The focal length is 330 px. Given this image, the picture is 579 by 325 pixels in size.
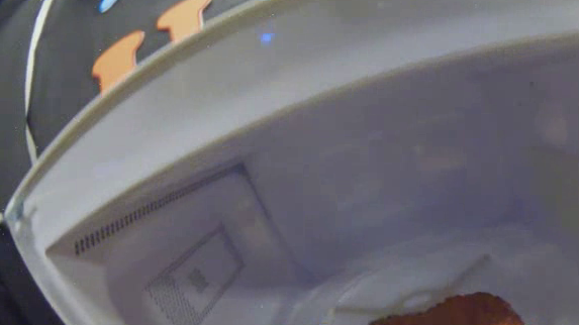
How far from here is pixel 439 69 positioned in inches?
2.72

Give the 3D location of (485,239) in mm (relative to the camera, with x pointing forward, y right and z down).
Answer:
(257, 184, 82)

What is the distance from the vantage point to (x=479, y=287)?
200mm

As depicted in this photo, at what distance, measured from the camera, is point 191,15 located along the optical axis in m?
0.594

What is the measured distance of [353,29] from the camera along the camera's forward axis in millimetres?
69

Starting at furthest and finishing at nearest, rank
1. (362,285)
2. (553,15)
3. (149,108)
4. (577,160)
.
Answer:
1. (362,285)
2. (577,160)
3. (149,108)
4. (553,15)

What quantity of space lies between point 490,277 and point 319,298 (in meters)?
0.167

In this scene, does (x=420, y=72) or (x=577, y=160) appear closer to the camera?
(x=420, y=72)

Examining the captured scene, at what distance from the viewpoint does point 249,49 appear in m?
0.076

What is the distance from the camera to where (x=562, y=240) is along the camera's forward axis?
0.585 ft

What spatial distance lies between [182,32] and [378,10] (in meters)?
0.647

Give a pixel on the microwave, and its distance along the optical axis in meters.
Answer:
(461,172), 0.288 meters

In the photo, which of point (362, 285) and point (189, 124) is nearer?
point (189, 124)

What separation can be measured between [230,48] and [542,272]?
25.6 centimetres

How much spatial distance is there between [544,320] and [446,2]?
0.211 metres

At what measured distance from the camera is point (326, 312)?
26.5 cm

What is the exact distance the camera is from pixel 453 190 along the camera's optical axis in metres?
0.296

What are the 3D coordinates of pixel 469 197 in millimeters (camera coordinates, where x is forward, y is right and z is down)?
(292, 182, 38)
